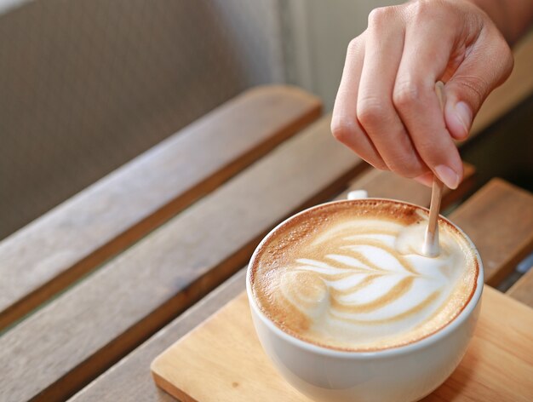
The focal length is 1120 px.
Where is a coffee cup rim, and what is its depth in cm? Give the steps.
Pixel: (381, 352)
Edge pixels: (248, 299), (479, 299)
Span in pixels = 479 - 248 = 231 px
Physical span: about 10.3 cm
Distance from the camera = focal length * physical span / span in pixels = 1120 * 10.3 / 231 = 49.9 cm
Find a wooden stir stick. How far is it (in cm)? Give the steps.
Pixel: (434, 205)
Edge pixels: (431, 256), (441, 83)
Span in pixels = sqrt((441 - 431)^2 + (256 - 83)^2) = 173 px
Physical span: about 8.4 cm
Distance from the camera = focal length * physical span / span in pixels = 1120 * 8.4 / 173 = 54.4 cm
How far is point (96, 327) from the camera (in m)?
0.637
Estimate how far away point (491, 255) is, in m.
0.655
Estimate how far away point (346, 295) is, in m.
0.528
